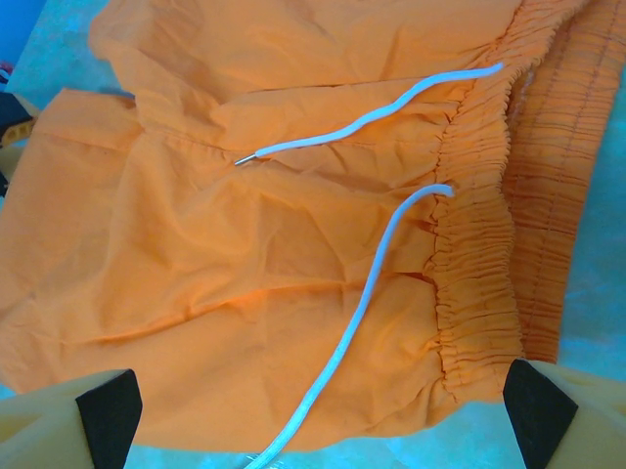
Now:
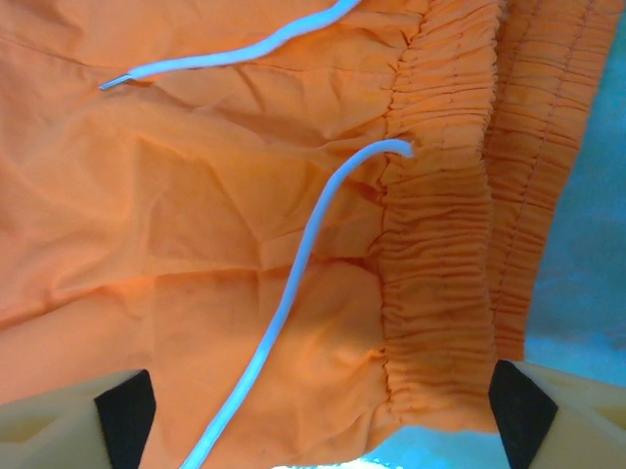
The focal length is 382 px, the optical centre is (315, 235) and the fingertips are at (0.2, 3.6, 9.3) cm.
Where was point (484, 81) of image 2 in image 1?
[500, 142]
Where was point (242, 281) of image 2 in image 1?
[331, 293]
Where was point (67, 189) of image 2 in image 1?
[208, 232]
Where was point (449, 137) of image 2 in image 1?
[478, 180]
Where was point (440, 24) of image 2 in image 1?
[470, 107]
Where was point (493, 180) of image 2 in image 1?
[521, 212]
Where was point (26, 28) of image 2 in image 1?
[193, 130]
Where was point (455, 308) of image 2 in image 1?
[488, 299]
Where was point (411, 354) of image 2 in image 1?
[459, 340]
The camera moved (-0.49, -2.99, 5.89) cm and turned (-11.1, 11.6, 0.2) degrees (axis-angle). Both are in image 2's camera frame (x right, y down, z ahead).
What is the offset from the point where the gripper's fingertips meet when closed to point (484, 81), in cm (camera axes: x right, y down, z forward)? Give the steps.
In image 1: (500, 142)
Lens distortion: small
Corrected for the turn = (500, 142) rotated by (11.1, -11.6, -0.2) degrees = (420, 68)
Shift in x = 420 - 484 = -64 px
Pixels from centre = 420 - 315 = 105 px
Depth = (focal length * move right - pixels from centre * move ahead) / shift = (382 * (-0.49) - 105 * 5.89) / (-64) = (-187.18 - 618.45) / (-64) = -805.63 / (-64) = 12.6 cm
Right of the camera = (x - centre x) * depth / focal length = (484 - 315) * 12.6 / 382 = 5.6 cm
Down from the camera = (y - centre y) * depth / focal length = (81 - 235) * 12.6 / 382 = -5.1 cm
From the fingertips = (right, down, depth) - fingertips = (5.6, -5.1, 12.6) - (0.2, 3.6, 9.3) = (5.4, -8.7, 3.3) cm
Between the fingers? no
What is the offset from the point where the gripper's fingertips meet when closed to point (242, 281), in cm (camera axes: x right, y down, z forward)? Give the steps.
In image 1: (331, 293)
Lens distortion: small
Corrected for the turn = (331, 293) rotated by (11.1, -11.6, -0.2) degrees = (253, 219)
Shift in y = 219 - 281 = -62 px
Pixels from centre = 219 - 235 = -16 px
Depth = (focal length * move down - pixels from centre * move ahead) / shift = (382 * (-2.99) - (-16) * 5.89) / (-62) = (-1142.18 - (-94.24)) / (-62) = -1047.94 / (-62) = 16.9 cm
Right of the camera = (x - centre x) * depth / focal length = (242 - 315) * 16.9 / 382 = -3.2 cm
Down from the camera = (y - centre y) * depth / focal length = (281 - 235) * 16.9 / 382 = 2.0 cm
From the fingertips = (right, down, depth) - fingertips = (-3.2, 2.0, 16.9) - (0.2, 3.6, 9.3) = (-3.4, -1.6, 7.6) cm
Between the fingers? no
